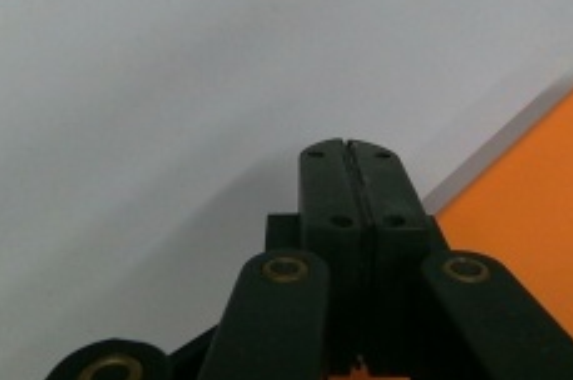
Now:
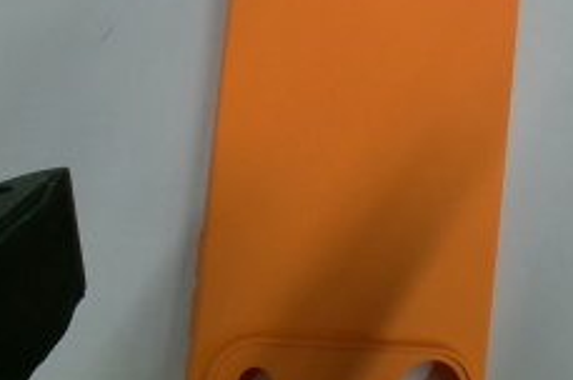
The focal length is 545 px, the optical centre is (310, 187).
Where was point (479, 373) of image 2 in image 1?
out of view
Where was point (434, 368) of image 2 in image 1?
out of view
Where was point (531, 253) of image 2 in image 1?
out of view
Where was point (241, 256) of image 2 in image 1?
out of view
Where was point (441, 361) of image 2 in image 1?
out of view
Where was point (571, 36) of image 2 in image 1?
out of view
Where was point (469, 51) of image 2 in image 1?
out of view
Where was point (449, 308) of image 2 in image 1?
out of view
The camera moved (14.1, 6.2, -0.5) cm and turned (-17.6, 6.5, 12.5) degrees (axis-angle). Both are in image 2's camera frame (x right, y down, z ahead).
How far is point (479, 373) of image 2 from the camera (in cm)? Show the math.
In image 1: out of view, so can't triangulate
Depth ≈ 13.9 cm
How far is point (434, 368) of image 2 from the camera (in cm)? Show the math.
In image 1: out of view, so can't triangulate
Depth ≈ 13.9 cm
